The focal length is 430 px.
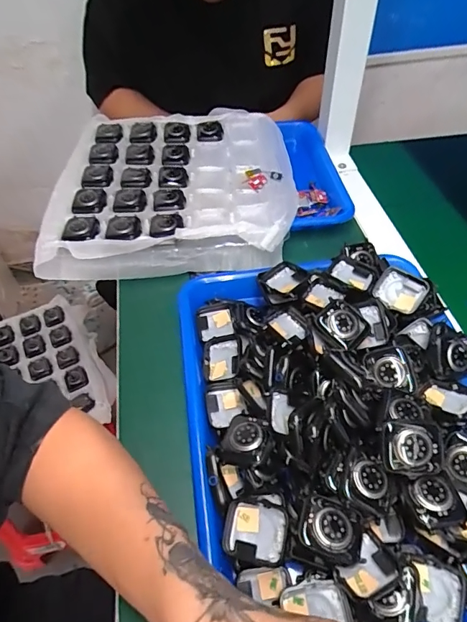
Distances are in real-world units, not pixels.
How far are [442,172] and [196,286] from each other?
0.54m

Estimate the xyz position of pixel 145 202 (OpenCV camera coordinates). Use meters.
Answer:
(-0.105, -0.129, 0.512)

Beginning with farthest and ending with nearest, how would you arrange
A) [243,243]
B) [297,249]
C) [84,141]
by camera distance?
1. [84,141]
2. [297,249]
3. [243,243]

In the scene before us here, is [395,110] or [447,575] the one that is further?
[395,110]

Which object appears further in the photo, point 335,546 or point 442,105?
point 442,105

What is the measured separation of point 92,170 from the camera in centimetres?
56.2

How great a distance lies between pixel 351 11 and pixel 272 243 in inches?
11.04

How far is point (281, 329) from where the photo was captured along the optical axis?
14.97 inches

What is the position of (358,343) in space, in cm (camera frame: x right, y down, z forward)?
(10.5, 2.7, 36.0)

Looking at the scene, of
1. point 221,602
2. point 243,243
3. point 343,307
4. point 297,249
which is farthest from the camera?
point 297,249

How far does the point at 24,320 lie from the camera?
32.71 inches

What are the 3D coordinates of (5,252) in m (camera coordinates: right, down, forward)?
(-0.740, -0.190, 1.391)

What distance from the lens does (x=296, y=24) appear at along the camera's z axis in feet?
2.52

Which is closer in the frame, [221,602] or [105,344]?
[221,602]

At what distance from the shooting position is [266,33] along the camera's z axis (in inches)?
30.39

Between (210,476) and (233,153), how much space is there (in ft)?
1.46

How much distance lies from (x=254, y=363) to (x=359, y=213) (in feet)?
1.26

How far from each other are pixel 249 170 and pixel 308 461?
0.39 meters

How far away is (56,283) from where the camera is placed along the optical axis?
4.719 ft

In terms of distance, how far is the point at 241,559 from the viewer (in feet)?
0.93

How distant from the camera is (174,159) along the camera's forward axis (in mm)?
590

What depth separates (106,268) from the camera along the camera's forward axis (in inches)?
18.42

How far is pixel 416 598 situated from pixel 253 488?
0.12 meters
